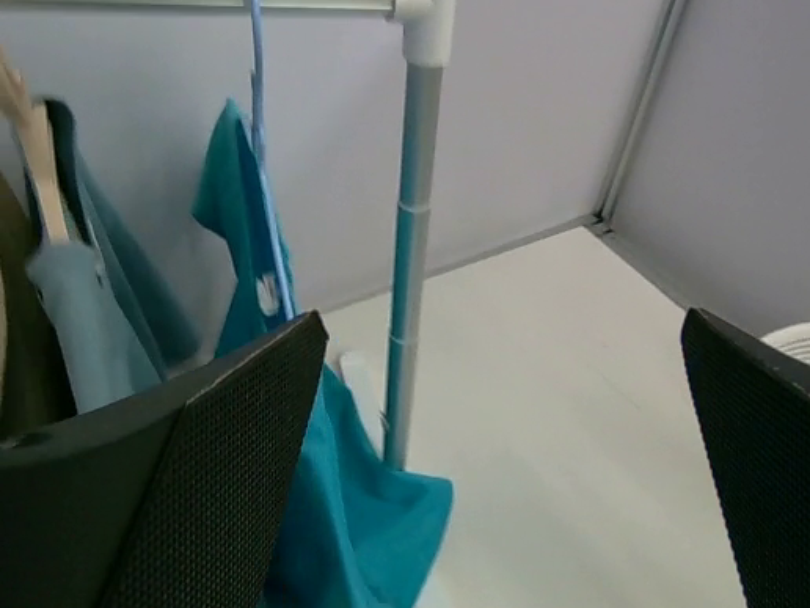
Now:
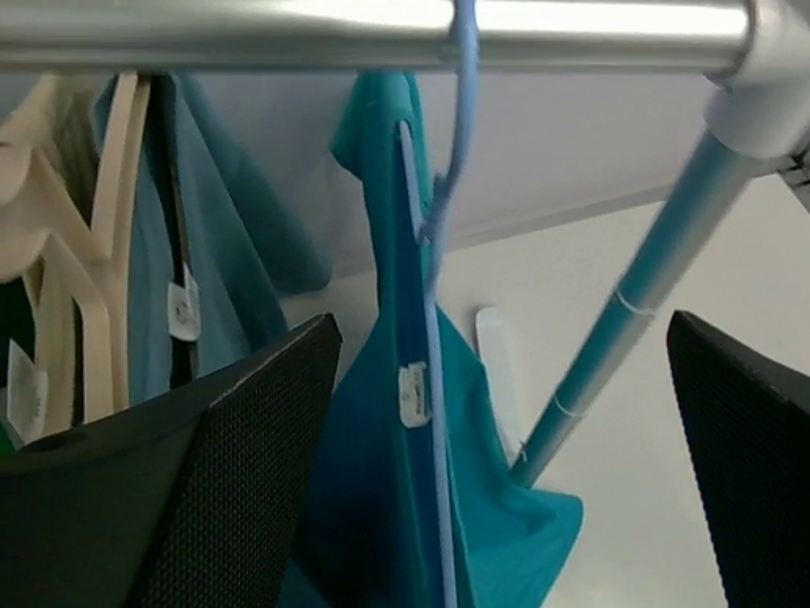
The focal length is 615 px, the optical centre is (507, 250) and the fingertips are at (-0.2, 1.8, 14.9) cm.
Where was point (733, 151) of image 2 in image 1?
[417, 65]
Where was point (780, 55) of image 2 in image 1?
[412, 1]
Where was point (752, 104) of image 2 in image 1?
[414, 33]
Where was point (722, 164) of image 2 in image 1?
[418, 80]
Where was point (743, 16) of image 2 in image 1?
out of view
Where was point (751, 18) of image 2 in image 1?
out of view
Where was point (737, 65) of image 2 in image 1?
[393, 7]
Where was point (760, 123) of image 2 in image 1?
[422, 43]
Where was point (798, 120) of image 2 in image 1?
[442, 39]
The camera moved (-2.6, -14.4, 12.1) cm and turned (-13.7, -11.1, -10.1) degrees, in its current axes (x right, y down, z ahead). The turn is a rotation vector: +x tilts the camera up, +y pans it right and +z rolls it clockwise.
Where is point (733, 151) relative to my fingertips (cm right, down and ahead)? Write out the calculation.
In image 1: (417, 65)
Lens distortion: small
With the camera's turn undone = (417, 65) rotated by (13.7, 11.1, 10.1) degrees = (585, -114)
Disparity in y = -114 − 151 = -265 px
Pixels from centre = -114 − 250 = -364 px
Depth = (focal length × move down − pixels from centre × move ahead) ÷ disparity = (615 × (-14.4) − (-364) × 12.1) ÷ (-265) = (-8856 − (-4404.4)) ÷ (-265) = -4451.6 ÷ (-265) = 16.8 cm
Right of the camera = (x − centre x) × depth ÷ focal length = (733 − 507) × 16.8 ÷ 615 = 6.2 cm
Down from the camera = (y − centre y) × depth ÷ focal length = (151 − 250) × 16.8 ÷ 615 = -2.7 cm
Offset = (right, down, depth) − fingertips = (6.2, -2.7, 16.8) − (-0.2, 1.8, 14.9) = (6.4, -4.5, 1.9) cm
Between the fingers? no
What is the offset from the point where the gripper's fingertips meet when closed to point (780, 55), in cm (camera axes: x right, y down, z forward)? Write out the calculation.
In image 1: (412, 1)
Lens distortion: small
With the camera's turn undone = (412, 1) rotated by (13.7, 11.1, 10.1) degrees = (592, -195)
Disparity in y = -195 − 55 = -250 px
Pixels from centre = -195 − 250 = -445 px
Depth = (focal length × move down − pixels from centre × move ahead) ÷ disparity = (615 × (-14.4) − (-445) × 12.1) ÷ (-250) = (-8856 − (-5384.5)) ÷ (-250) = -3471.5 ÷ (-250) = 13.9 cm
Right of the camera = (x − centre x) × depth ÷ focal length = (780 − 507) × 13.9 ÷ 615 = 6.2 cm
Down from the camera = (y − centre y) × depth ÷ focal length = (55 − 250) × 13.9 ÷ 615 = -4.4 cm
Offset = (right, down, depth) − fingertips = (6.2, -4.4, 13.9) − (-0.2, 1.8, 14.9) = (6.4, -6.2, -1.0) cm
Between the fingers? no
